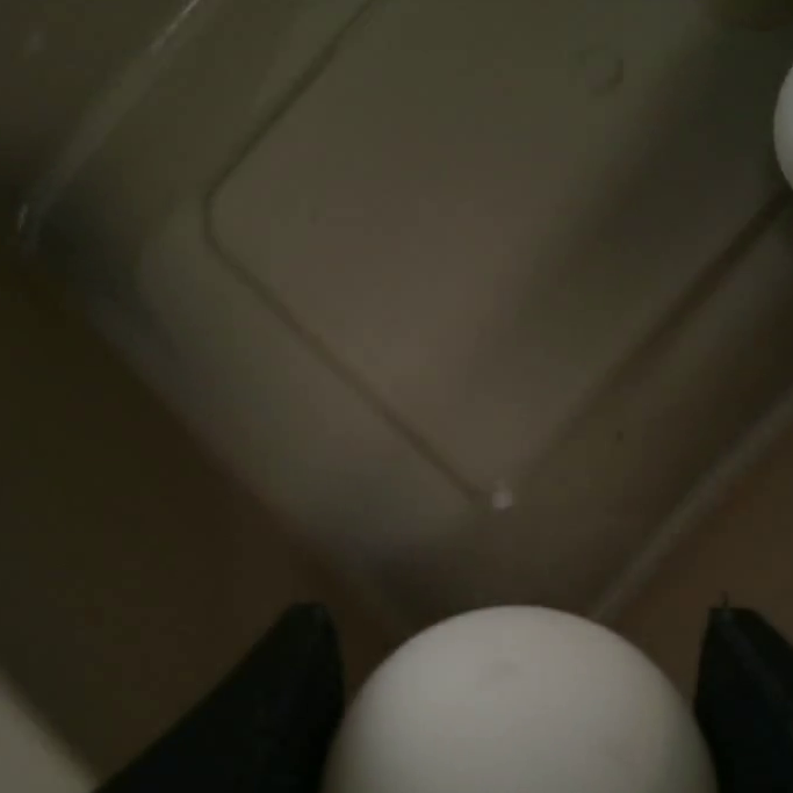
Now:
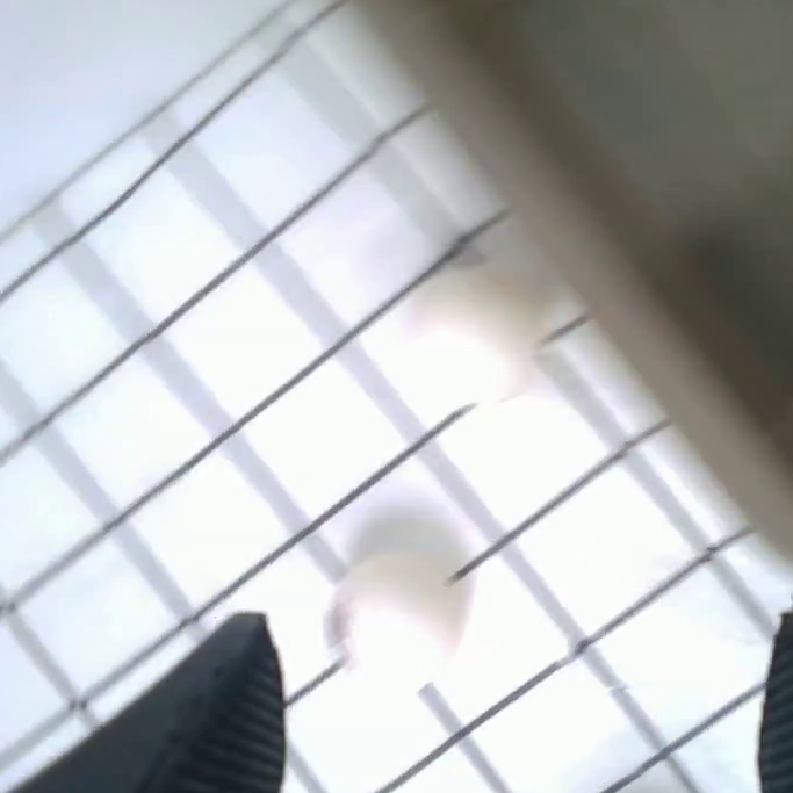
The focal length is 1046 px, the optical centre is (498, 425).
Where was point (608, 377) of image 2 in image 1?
hidden
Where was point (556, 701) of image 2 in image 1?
out of view
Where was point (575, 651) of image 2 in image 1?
out of view
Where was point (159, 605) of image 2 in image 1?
out of view
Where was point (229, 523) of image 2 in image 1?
out of view
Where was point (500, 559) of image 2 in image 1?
out of view
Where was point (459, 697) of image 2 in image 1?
out of view
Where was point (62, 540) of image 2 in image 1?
out of view
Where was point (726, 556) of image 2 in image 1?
out of view
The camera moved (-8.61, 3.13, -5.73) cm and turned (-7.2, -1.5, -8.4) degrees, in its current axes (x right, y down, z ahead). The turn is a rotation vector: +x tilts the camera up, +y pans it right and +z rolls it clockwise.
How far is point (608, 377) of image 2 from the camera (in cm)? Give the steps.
Same point in image 1: hidden, so can't triangulate
Depth ≈ 30.6 cm
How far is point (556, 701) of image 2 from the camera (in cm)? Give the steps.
Same point in image 1: out of view, so can't triangulate
Depth ≈ 31.4 cm
